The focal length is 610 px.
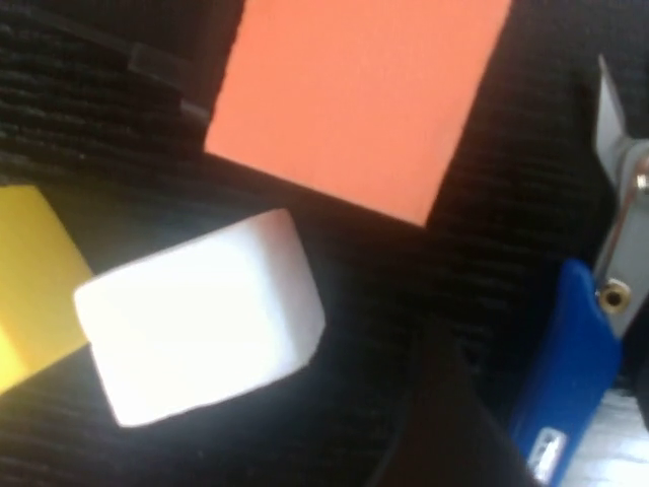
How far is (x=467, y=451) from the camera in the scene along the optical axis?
0.233 ft

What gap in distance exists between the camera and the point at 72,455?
5.11 inches

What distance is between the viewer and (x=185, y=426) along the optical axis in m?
0.128

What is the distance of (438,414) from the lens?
0.081 meters

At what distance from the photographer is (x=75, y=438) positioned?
5.08 inches

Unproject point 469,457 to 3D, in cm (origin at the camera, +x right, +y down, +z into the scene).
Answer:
(1.6, 2.3, 7.0)

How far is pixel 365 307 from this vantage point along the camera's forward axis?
12.3 centimetres

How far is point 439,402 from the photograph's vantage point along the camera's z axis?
0.084 m

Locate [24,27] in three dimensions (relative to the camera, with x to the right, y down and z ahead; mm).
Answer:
(-54, -42, 113)

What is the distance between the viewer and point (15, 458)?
0.130 meters

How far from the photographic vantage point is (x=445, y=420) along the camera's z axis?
0.260 ft

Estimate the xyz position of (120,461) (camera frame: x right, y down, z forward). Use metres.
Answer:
(-0.042, 0.043, 0.130)
